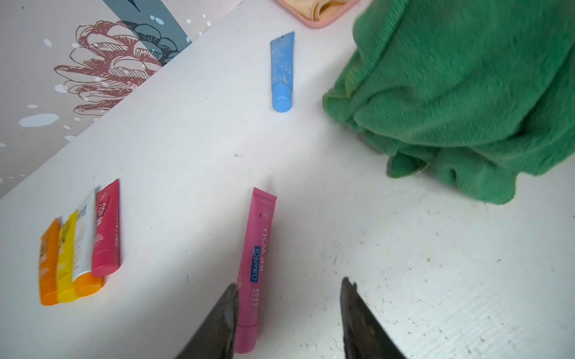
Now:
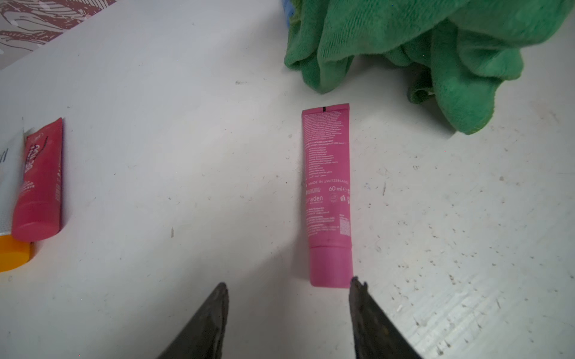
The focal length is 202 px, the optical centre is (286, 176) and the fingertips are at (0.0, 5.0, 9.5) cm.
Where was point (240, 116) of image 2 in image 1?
[237, 185]
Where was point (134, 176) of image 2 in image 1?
[164, 231]
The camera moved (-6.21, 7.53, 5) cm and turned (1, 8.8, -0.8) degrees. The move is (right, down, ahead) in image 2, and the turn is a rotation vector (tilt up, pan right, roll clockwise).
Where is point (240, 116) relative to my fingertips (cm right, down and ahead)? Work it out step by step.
In image 1: (237, 185)
Lens distortion: small
Without the rotation = (237, 185) rotated by (-1, -8.8, 0.8) degrees = (202, 188)
Disparity in y = 188 - 116 = 72 px
Pixels from centre = 188 - 176 = 12 px
Depth = (focal length * move down - pixels from centre * move ahead) / disparity = (202 * 7.53 - 12 * 5) / 72 = (1521.06 - 60) / 72 = 1461.06 / 72 = 20.3 cm
Right of the camera: about -4.6 cm
Down from the camera: about -5.7 cm
From the fingertips = (right, down, depth) - fingertips = (-4.6, -5.7, 20.3) - (0.0, 5.0, 9.5) = (-4.6, -10.7, 10.8) cm
Would the fingertips close on that exact spot? no
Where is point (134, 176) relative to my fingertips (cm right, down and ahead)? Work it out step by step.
In image 1: (164, 231)
Lens distortion: small, but non-square pixels can throw off triangulation
Depth: about 20.9 cm
Right of the camera = (x - centre x) * depth / focal length = (134 - 286) * 20.9 / 202 = -15.7 cm
Down from the camera = (y - centre y) * depth / focal length = (176 - 176) * 20.9 / 202 = 0.0 cm
From the fingertips = (right, down, depth) - fingertips = (-15.7, 0.0, 20.9) - (0.0, 5.0, 9.5) = (-15.7, -5.0, 11.4) cm
Would the fingertips close on that exact spot? no
